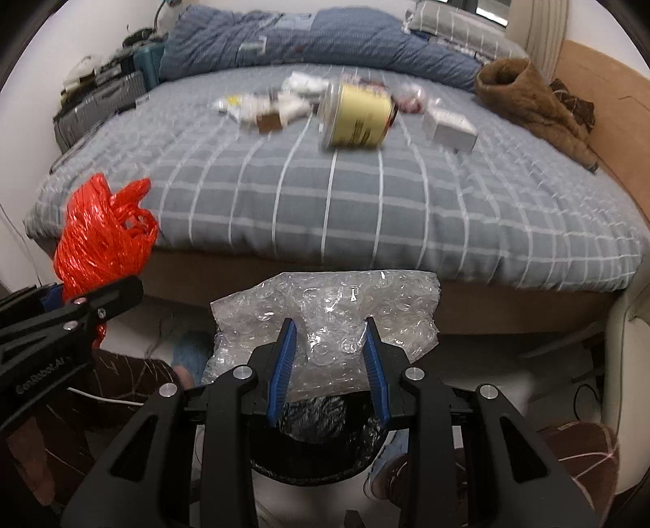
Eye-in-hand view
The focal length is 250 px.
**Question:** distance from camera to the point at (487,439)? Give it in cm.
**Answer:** Seen from the camera, the point at (487,439) lies at a depth of 4.4cm.

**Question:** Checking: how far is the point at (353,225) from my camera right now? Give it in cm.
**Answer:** From the viewpoint of this photo, the point at (353,225) is 23.2cm away.

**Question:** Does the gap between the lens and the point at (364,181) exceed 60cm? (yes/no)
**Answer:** No

